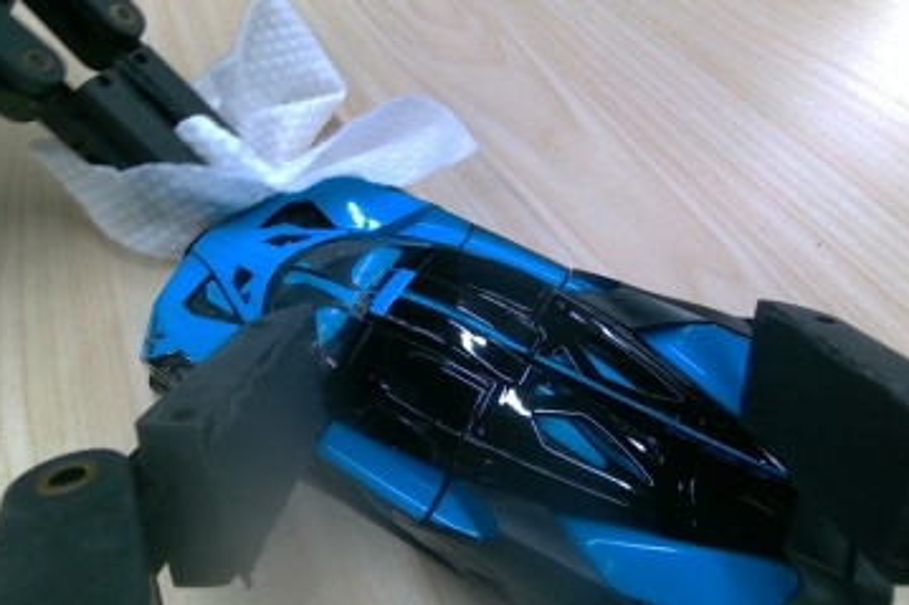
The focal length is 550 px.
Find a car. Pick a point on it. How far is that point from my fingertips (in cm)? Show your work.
Where the fingertips would meet: at (526, 334), depth ≈ 11.2 cm
Car: at (532, 436), depth ≈ 9.2 cm
Forward = object depth - fingertip depth = 9.2 - 11.2 = -2.0 cm
Right of the fingertips ≈ 0.0 cm
Down from the fingertips ≈ 1.6 cm
Straight-line distance = √(forward² + right² + down²) = √((-2.0)² + 0.0² + 1.6²) = 2.6 cm
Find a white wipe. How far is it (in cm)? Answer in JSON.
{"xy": [272, 87], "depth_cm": 16.5}
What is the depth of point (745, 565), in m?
0.086
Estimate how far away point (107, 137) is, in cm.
12.4
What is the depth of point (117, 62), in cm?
13.1
